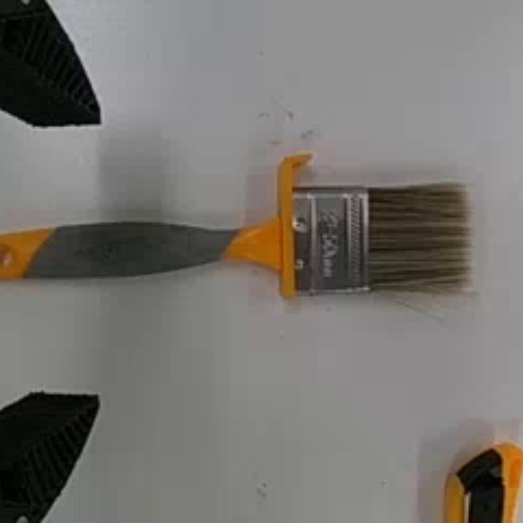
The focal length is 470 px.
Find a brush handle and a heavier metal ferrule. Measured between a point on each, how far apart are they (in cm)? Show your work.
Brush handle: pixel (129, 249), depth ≈ 20.6 cm
Heavier metal ferrule: pixel (330, 208), depth ≈ 21.4 cm
Difference across the image ≈ 9.0 cm
Depth difference = 21.4 - 20.6 = 0.8 cm
Total distance = √(difference across the image² + depth difference²) = √(9.0² + 0.8²) = 9.0 cm
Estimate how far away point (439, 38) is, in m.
0.229
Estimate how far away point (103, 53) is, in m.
0.210
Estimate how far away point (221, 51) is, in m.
0.217
